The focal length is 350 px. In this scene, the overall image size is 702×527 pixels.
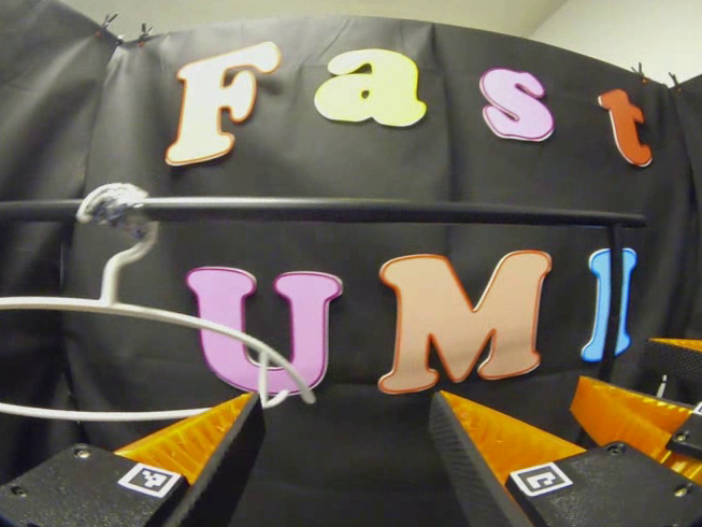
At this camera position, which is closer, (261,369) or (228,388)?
(261,369)

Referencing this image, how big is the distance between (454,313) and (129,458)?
537 mm

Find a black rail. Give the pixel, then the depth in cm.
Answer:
(351, 211), 21.3 cm

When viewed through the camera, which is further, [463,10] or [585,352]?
[463,10]

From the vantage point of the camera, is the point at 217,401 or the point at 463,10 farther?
the point at 463,10

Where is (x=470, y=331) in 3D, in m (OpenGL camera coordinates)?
(0.204, -0.136, -0.556)

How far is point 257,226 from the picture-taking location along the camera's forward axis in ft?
1.944

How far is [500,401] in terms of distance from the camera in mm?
575

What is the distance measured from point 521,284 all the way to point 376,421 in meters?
0.385

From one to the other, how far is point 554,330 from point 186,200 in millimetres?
663

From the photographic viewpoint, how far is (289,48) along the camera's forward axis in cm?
61.1

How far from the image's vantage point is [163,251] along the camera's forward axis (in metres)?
0.595

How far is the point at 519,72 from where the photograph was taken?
1.951 feet

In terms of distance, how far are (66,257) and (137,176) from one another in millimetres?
262

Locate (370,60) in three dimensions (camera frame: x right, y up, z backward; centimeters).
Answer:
(4.1, 47.5, -59.7)

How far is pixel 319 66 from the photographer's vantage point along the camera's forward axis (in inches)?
23.78

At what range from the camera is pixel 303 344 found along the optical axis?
0.595 metres

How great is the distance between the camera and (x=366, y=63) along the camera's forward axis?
0.599 metres
